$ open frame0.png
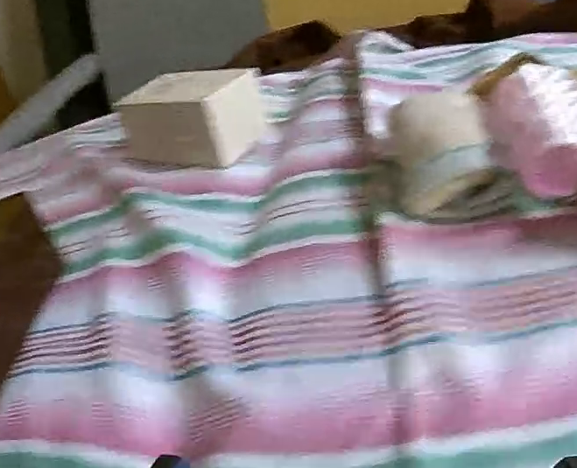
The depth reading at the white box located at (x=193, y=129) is 34.0 cm.
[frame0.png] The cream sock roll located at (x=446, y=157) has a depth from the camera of 22.6 cm.
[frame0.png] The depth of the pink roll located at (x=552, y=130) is 19.9 cm.
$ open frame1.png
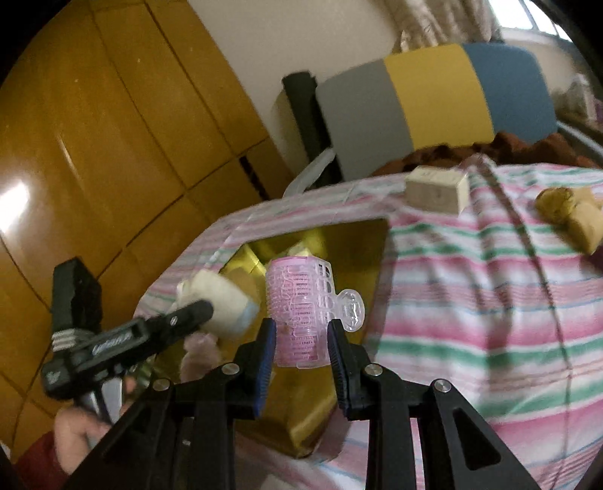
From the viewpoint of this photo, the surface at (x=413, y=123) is 73.3 cm away.
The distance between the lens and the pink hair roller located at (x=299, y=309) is 12.2 cm.
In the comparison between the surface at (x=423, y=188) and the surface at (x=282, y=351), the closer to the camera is the surface at (x=282, y=351).
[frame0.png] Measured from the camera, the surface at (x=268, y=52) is 70.3 cm away.
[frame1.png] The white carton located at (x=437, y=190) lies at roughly 28.4 cm from the camera.
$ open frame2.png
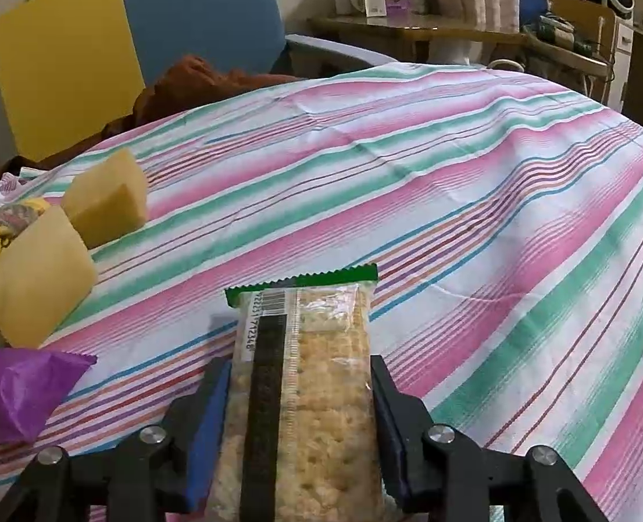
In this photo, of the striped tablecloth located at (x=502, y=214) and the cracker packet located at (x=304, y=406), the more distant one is the striped tablecloth.
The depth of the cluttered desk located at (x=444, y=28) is 73.3 cm.
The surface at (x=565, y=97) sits 38.0 cm from the camera.
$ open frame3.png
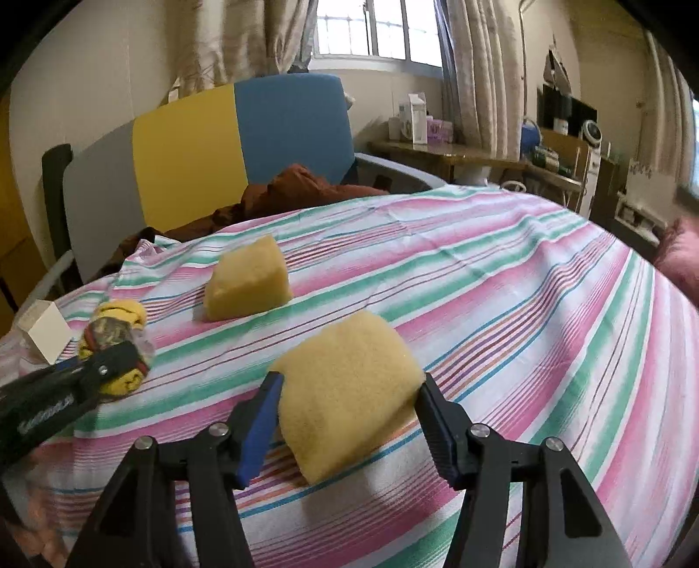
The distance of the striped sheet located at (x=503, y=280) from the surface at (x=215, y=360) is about 25.0 cm.
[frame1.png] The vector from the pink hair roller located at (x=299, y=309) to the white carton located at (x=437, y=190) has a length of 28.9 cm.
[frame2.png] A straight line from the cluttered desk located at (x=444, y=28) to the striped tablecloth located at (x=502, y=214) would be 81.6 cm long.
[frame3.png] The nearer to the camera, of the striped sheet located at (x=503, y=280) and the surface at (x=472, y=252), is the striped sheet located at (x=503, y=280).
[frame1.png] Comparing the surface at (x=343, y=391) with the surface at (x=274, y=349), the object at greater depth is the surface at (x=274, y=349).
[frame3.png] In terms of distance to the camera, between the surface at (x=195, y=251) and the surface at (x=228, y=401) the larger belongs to the surface at (x=195, y=251).
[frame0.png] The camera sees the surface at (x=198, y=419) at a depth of 18.8 cm.
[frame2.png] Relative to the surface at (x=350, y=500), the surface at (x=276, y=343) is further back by 4.1 cm.
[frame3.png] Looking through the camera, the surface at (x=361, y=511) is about 9.1 cm away.
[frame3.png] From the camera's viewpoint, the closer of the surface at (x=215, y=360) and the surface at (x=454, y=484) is the surface at (x=454, y=484).
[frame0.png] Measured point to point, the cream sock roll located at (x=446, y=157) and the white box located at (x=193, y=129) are 17.6 cm apart.
